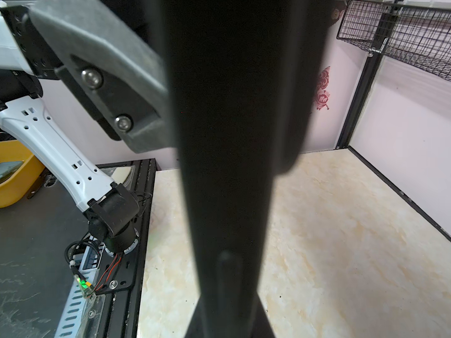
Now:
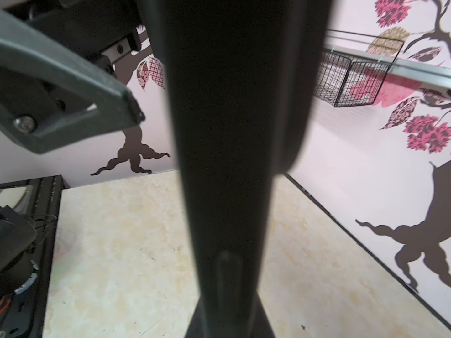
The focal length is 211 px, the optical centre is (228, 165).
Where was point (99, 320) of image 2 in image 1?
[183, 291]
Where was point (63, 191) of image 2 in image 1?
[156, 172]
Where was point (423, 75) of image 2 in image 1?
out of view
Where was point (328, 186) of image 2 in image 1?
[442, 193]
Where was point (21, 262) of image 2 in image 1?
[128, 229]
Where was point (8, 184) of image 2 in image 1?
[119, 163]
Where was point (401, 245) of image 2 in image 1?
out of view
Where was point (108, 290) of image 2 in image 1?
[190, 265]
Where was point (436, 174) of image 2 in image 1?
out of view
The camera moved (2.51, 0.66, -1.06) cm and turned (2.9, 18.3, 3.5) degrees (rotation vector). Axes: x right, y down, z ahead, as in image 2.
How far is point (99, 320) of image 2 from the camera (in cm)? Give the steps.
In image 1: (183, 291)
Lens distortion: small, but non-square pixels can throw off triangulation
Depth by eye ≈ 36.2 cm
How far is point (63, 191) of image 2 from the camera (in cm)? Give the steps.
In image 1: (156, 172)
Lens distortion: small
Corrected for the turn = (156, 172) rotated by (-2.9, -18.3, -3.5) degrees = (69, 193)
Parallax in x = 69 − 63 = 6 px, too small to triangulate
Depth by eye ≈ 58.0 cm
